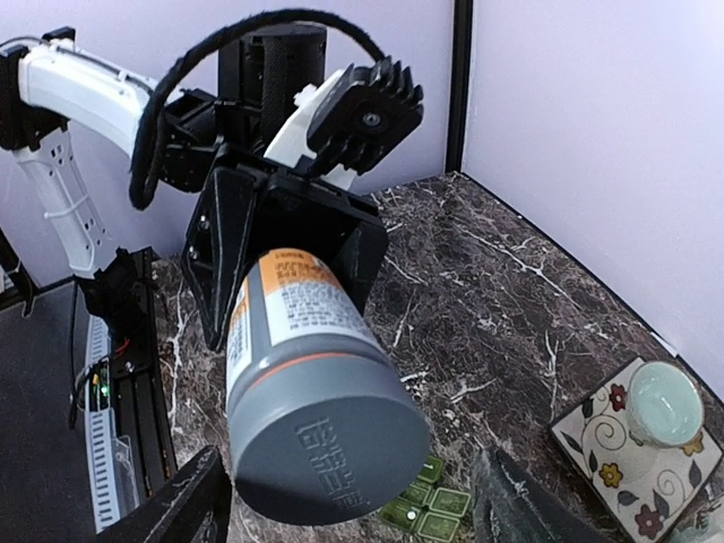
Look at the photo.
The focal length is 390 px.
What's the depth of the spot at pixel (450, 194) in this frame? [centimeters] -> Roughly 80.1 cm from the viewpoint.
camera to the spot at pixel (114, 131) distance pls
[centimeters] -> Around 27.0 cm.
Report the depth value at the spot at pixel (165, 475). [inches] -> 15.2 in or so.
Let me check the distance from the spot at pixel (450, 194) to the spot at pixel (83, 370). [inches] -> Around 30.3 in.
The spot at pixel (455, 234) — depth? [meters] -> Roughly 0.695 m from the viewpoint.
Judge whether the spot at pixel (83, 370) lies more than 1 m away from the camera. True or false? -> false
